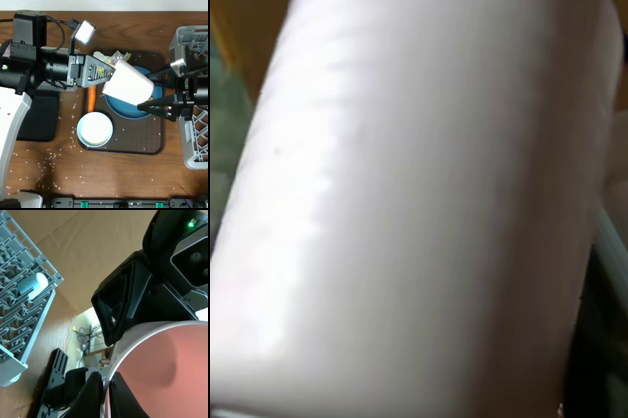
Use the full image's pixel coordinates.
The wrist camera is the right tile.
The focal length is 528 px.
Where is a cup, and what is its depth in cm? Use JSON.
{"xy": [408, 162], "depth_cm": 7.2}
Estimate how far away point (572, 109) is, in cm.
7.7
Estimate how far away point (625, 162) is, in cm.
66.8
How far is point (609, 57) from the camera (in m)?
0.085
